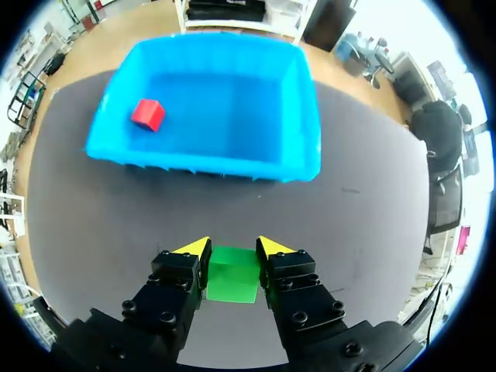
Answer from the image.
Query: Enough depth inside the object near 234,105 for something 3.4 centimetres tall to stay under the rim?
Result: Yes.
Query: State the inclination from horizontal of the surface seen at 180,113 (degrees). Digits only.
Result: 1
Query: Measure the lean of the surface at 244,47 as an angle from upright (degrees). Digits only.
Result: 4
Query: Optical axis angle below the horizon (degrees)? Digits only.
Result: 81
